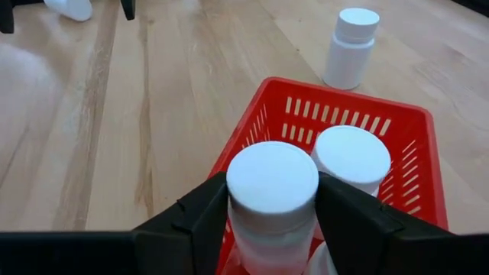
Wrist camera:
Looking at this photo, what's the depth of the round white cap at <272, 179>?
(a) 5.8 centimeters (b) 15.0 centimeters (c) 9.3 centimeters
(c) 9.3 centimeters
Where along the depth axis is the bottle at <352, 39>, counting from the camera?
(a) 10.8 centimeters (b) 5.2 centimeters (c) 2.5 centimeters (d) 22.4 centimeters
(d) 22.4 centimeters
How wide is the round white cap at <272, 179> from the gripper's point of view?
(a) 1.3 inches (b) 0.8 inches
(a) 1.3 inches
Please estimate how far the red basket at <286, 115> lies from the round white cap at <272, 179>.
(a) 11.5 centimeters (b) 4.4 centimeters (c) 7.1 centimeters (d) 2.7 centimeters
(a) 11.5 centimeters
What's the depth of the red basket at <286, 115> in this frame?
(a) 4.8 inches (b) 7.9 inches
(b) 7.9 inches
